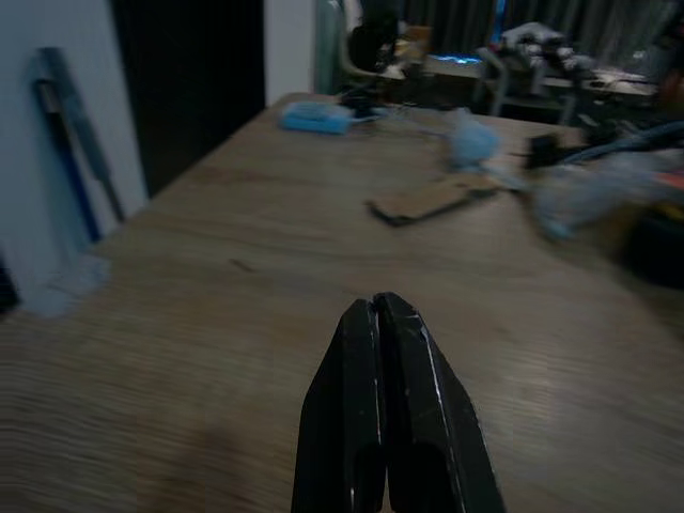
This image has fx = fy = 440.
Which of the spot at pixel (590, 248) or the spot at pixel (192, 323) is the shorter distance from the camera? spot at pixel (192, 323)
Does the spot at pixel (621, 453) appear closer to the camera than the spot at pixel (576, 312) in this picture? Yes.
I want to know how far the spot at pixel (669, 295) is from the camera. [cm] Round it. 31
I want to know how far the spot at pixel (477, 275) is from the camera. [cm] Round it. 31
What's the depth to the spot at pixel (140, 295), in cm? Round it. 27
